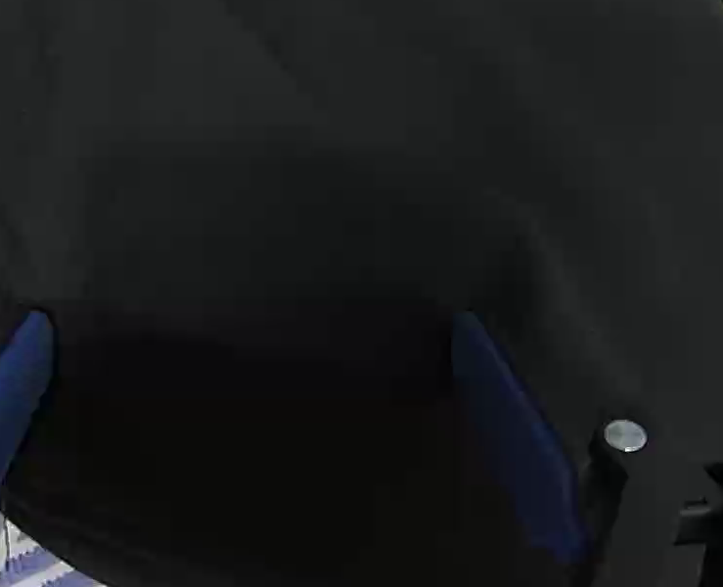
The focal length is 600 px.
Of the two, the spot at (694, 59) and the spot at (5, 257), the one nearest the camera is the spot at (5, 257).
The spot at (211, 297) sits 11.0 centimeters from the camera.
The range from the camera to the spot at (425, 381) is 11.8 centimeters.
From the camera's viewpoint, the farther of the spot at (105, 562) and the spot at (584, 358) is the spot at (584, 358).
The distance of the spot at (105, 562) from the spot at (694, 59) is about 20.3 centimeters.
The estimated distance from the spot at (211, 297) to the spot at (584, 358) is 8.1 centimeters.
In camera coordinates, the spot at (45, 304) has a depth of 10.3 centimeters.
